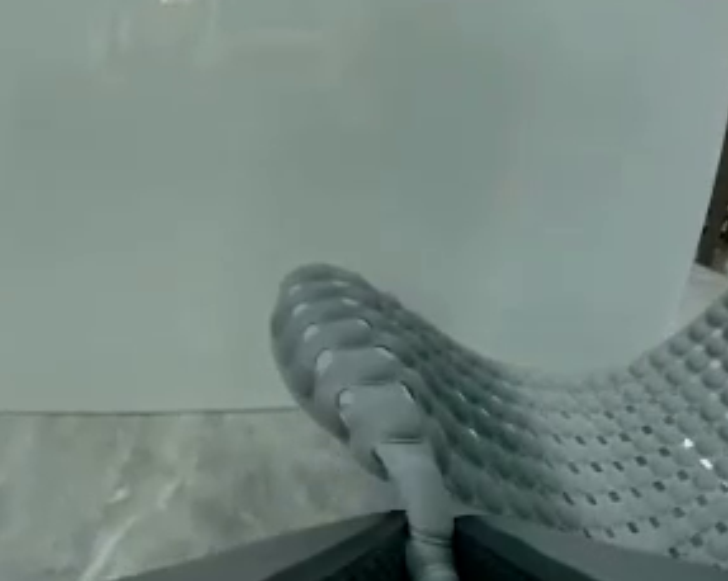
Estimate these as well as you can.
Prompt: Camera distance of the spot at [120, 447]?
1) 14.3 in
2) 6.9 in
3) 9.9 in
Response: 1)

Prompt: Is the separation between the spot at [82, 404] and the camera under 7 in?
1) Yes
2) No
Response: 2)

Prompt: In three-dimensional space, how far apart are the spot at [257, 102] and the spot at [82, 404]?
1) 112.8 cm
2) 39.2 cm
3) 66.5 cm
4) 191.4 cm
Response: 2)

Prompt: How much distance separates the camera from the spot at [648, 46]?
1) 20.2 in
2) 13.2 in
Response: 2)

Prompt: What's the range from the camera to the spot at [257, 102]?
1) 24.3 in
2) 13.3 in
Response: 2)

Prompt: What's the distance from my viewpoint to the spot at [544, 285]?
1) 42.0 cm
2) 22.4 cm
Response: 1)

